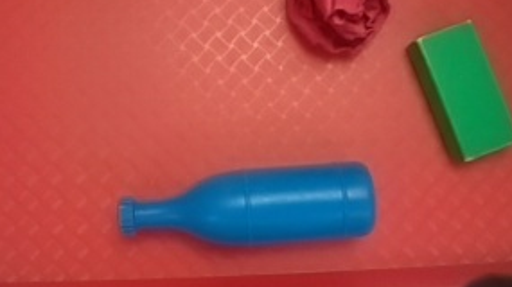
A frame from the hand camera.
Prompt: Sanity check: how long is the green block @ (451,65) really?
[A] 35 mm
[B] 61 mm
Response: [B] 61 mm

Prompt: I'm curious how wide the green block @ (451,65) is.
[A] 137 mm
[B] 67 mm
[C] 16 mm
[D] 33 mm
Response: [D] 33 mm

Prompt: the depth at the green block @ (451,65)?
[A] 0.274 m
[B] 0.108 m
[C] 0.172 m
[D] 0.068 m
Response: [A] 0.274 m

